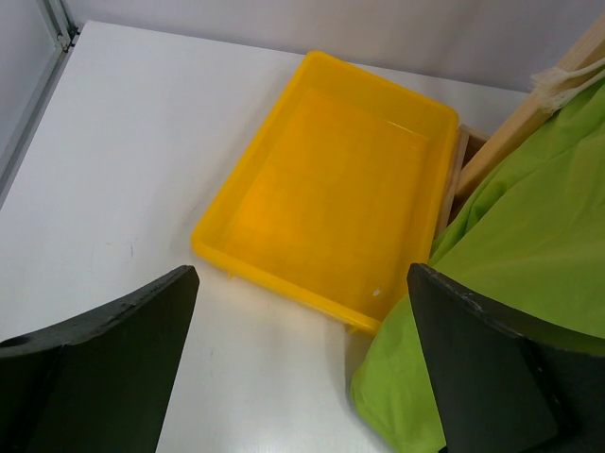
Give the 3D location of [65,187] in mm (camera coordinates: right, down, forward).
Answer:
(-284, -49, 437)

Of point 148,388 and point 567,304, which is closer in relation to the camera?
point 148,388

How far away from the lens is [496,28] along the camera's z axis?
1.955 feet

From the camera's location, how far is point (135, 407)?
0.095 metres

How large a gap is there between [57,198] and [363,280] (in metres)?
0.379

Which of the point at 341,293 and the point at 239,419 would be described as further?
the point at 341,293

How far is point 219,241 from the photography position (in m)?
0.436

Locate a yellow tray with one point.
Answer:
(275, 274)

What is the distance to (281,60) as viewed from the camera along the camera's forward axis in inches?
24.34

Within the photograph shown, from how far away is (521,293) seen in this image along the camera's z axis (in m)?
0.241

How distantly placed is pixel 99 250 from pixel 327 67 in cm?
41.2

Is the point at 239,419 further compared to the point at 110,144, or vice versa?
the point at 110,144

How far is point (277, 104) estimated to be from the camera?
492 mm

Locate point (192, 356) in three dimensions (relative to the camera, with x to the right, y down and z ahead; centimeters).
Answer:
(-11.2, 13.1, 37.2)

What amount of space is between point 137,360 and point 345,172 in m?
0.464

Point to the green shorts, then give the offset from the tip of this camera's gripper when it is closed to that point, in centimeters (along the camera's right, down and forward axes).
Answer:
[529,256], offset (16.8, 0.3, 11.3)

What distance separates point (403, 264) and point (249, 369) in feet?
0.736

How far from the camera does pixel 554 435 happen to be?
0.065 meters

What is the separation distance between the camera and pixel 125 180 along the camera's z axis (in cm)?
45.6
